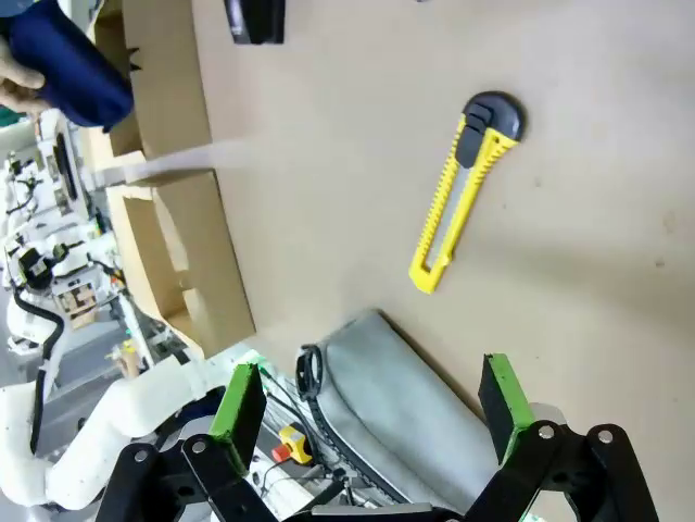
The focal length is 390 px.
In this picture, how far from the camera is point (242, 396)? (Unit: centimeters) 11.7 cm from the camera.
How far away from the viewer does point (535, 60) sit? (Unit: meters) Maybe 0.169 m.
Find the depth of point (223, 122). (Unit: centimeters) Looks like 40.7 cm.
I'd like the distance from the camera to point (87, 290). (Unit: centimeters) 251.5 cm.
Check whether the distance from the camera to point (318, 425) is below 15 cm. No
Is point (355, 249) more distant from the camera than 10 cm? Yes
